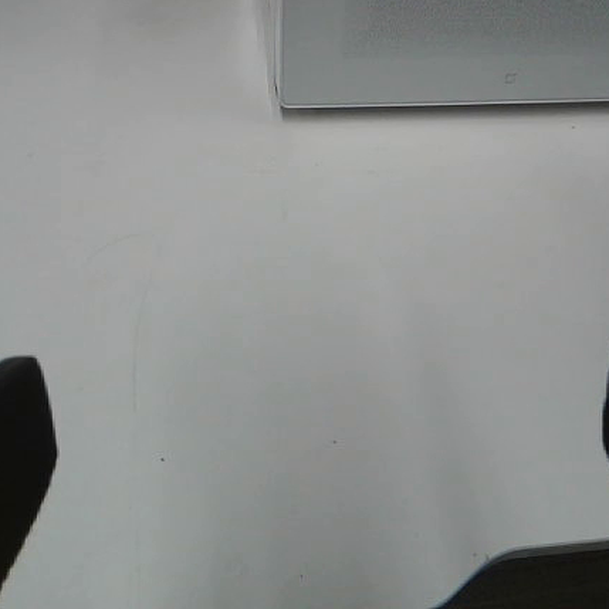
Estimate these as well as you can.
**image from the wrist: is it up or down to get on the white microwave at (388, 16)**
Up in the wrist-cam view.

**how much do we shift the wrist sideways to center the fingers on the white microwave at (388, 16)**
2 inches to the right, more or less.

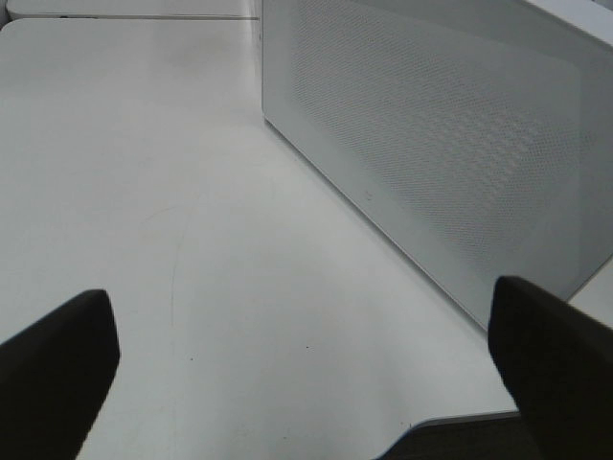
**image from the wrist: is it up or down to get on the white microwave at (456, 117)**
Up in the wrist-cam view.

**how much do we shift the wrist sideways to center the fingers on the white microwave at (456, 117)**
4 inches to the right, more or less.

